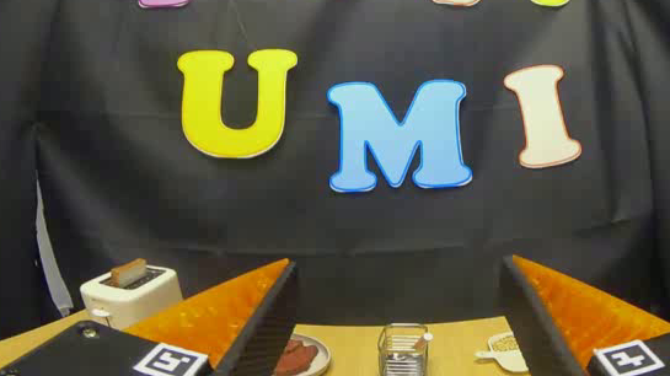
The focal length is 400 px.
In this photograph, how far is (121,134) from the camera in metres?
0.998

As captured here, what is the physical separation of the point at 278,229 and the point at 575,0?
103.8 centimetres

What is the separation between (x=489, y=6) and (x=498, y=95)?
28.6 cm

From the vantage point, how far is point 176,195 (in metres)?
0.982

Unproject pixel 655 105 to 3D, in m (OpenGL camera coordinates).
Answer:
(0.720, 0.179, -0.682)

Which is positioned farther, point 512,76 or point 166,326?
point 512,76

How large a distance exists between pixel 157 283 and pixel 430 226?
0.593 m

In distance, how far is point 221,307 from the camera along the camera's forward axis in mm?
127

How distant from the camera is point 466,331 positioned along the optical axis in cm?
73.2

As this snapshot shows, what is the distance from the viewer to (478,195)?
2.876 feet

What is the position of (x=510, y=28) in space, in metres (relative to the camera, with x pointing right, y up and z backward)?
(0.442, 0.454, -0.873)

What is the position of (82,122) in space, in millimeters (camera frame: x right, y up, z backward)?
(-757, 170, -1014)

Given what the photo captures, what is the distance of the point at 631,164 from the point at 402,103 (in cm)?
56.9

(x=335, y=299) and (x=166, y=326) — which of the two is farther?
(x=335, y=299)

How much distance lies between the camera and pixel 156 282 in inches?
27.20

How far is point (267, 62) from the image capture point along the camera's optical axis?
3.133 feet

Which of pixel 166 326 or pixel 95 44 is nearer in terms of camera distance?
pixel 166 326

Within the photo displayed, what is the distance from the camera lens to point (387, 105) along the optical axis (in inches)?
36.06

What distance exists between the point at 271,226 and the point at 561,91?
2.579 feet

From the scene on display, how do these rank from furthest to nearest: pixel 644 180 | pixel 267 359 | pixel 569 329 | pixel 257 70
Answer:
1. pixel 257 70
2. pixel 644 180
3. pixel 267 359
4. pixel 569 329

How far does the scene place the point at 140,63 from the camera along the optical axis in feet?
3.277

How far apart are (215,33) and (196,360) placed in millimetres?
1064

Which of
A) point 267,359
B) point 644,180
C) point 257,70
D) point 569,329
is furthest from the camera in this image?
point 257,70
